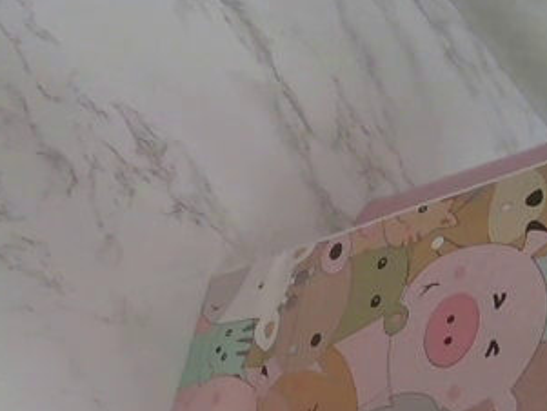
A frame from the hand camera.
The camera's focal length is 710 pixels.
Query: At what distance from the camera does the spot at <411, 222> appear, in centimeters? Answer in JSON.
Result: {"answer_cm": 28.9}
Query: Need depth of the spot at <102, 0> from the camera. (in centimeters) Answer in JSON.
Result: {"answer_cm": 37.8}
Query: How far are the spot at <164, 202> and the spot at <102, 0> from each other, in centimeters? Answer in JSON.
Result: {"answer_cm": 11.4}
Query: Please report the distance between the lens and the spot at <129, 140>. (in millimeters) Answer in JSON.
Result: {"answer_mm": 366}
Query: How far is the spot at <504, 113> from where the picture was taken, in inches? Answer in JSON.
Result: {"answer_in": 25.9}
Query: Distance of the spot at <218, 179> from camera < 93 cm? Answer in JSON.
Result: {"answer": true}
